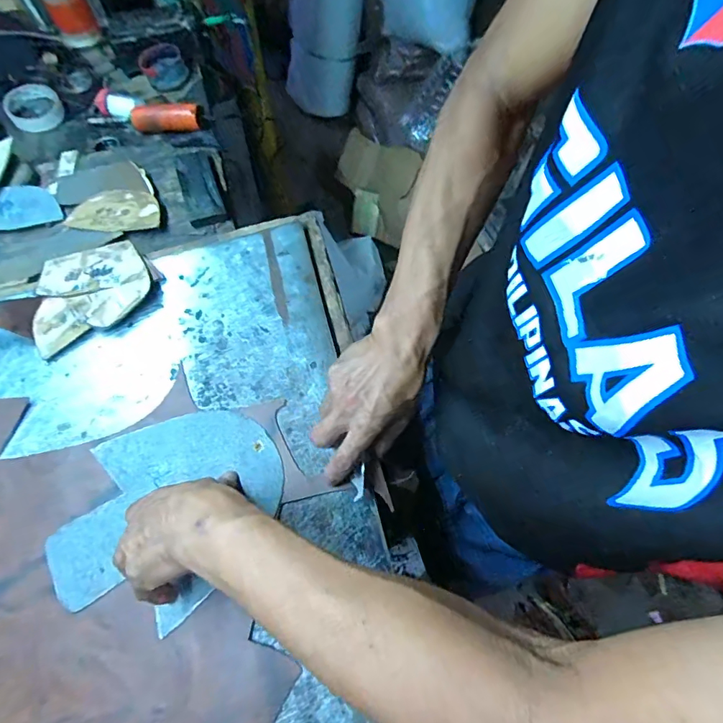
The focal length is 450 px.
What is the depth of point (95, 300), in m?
0.540
